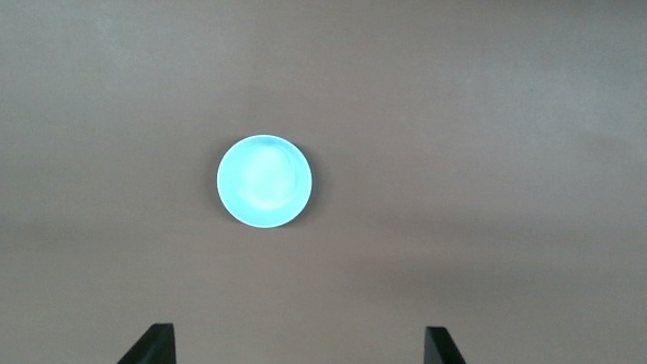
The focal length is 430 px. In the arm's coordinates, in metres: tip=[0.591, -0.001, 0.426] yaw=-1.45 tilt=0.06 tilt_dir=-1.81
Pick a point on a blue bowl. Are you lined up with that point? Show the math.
Blue bowl: at (265, 182)
Spot straight below the gripper: (304, 185)
Offset right in the image ~ -0.054 m
Offset up in the image ~ 0.006 m
Image right, in the arm's axes = (cos(yaw), sin(yaw)) = (cos(-1.45), sin(-1.45)) = (0.121, -0.993)
Image up, in the arm's axes = (-sin(yaw), cos(yaw)) = (0.993, 0.121)
Move = offset right * image right + offset up * image up = -0.054 * (0.121, -0.993) + 0.006 * (0.993, 0.121) = (-0.001, 0.054) m
Goal = tip + move = (0.591, -0.001) + (-0.001, 0.054) = (0.590, 0.053) m
Distance to move = sqrt((-0.001)**2 + 0.054**2) = 0.054 m
Lined up (within 0.02 m)? 0.054 >= 0.02, so no
